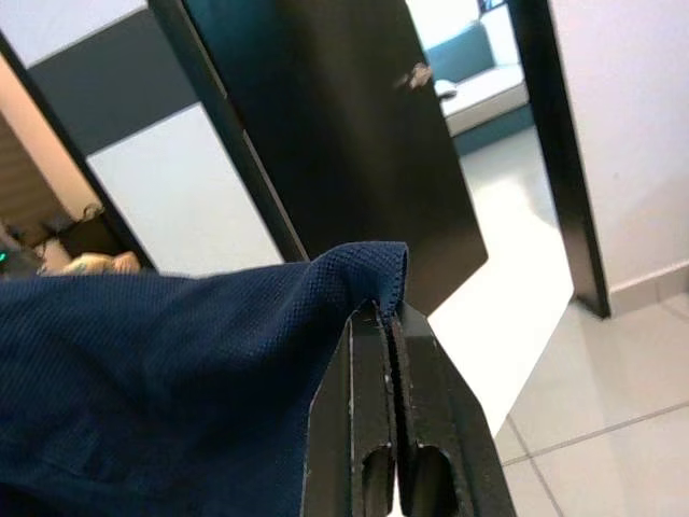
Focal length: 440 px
Q1. Checking: how far is the spot at (559, 177) from my camera right now? Answer in a sentence.
A1. I'd estimate 1.110 m.

Q2. What depth would a depth sensor at the camera report for the spot at (388, 415)? Answer in a sentence.
A2. The depth is 0.069 m.

Q3. Estimate the camera's range to the spot at (148, 420). Tell me briefly.
A3. Somewhere near 0.118 m.

Q4. Could you estimate how far the spot at (389, 331) is from the camera? Tell me briefly.
A4. Approximately 0.085 m.

Q5. How much distance separates the camera from the spot at (402, 287)? Answer in a sentence.
A5. It's 0.095 m away.

